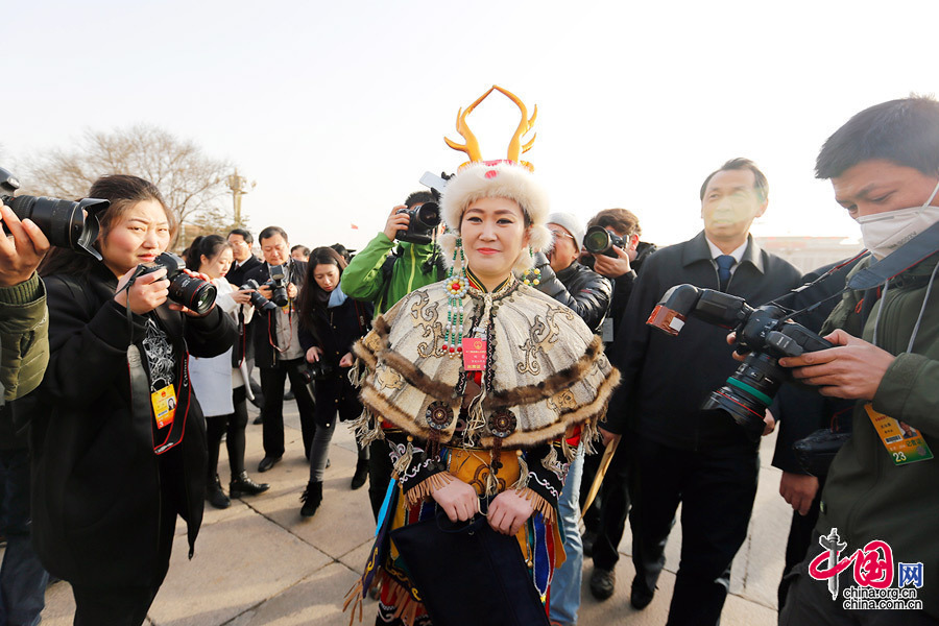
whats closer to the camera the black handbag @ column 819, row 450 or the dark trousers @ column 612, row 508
The black handbag.

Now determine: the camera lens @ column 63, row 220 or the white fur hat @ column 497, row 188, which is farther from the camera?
The white fur hat.

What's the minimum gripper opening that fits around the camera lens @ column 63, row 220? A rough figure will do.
8 cm.

